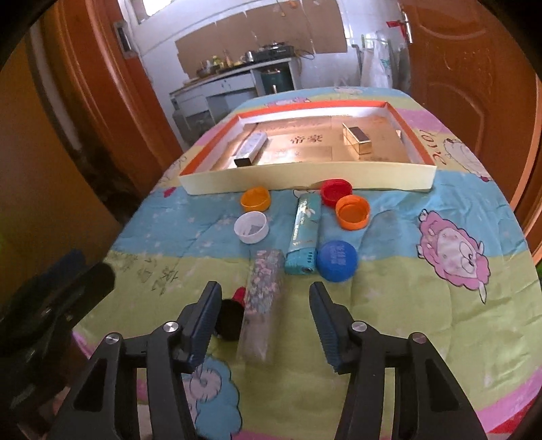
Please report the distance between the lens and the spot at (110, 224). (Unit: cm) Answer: About 25.9 centimeters.
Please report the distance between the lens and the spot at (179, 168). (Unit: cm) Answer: About 33.3 centimeters.
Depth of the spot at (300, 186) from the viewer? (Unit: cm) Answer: About 21.2 centimeters.
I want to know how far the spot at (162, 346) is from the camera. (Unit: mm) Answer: About 61 millimeters.
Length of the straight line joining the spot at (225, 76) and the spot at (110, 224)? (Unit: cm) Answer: About 172.5 centimeters.
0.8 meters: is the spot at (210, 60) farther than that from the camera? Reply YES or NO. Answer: YES.
